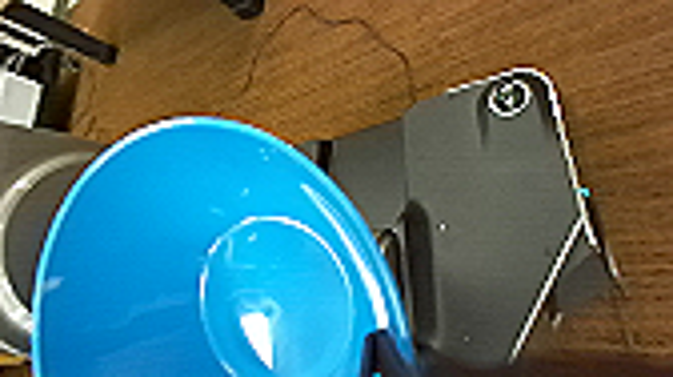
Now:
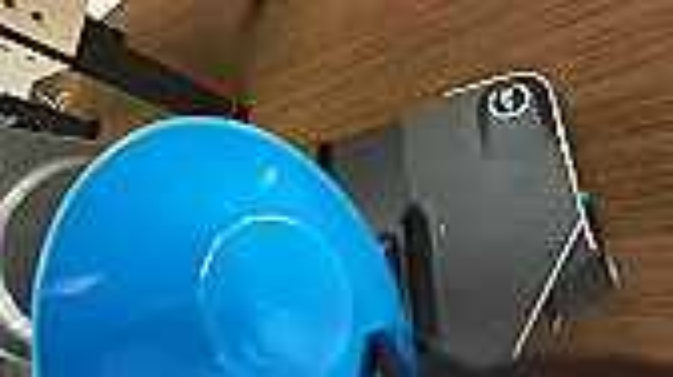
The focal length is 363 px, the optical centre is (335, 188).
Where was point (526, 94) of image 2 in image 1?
[526, 90]
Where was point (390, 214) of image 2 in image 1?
[390, 211]
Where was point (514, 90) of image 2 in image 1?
[514, 86]
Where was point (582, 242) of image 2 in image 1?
[583, 238]
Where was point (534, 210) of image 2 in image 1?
[534, 207]
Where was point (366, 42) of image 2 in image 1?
[366, 40]
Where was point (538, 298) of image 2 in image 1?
[538, 296]
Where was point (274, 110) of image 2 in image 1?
[271, 108]
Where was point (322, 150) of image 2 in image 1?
[322, 149]
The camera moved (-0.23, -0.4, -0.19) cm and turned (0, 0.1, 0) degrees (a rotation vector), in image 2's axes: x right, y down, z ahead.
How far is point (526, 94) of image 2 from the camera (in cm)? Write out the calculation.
Same point in image 1: (526, 90)
Lens distortion: small
Corrected for the turn = (526, 90) rotated by (0, -0.1, 0) degrees = (525, 90)
Disparity in y = 90 - 94 = -4 px, too small to triangulate
Depth by eye ≈ 52.7 cm
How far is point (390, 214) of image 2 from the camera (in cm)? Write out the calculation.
Same point in image 1: (390, 211)
Lens distortion: small
Corrected for the turn = (390, 211) rotated by (0, -0.1, 0) degrees = (389, 211)
Disparity in y = 211 - 214 = -3 px, too small to triangulate
Depth by eye ≈ 61.9 cm
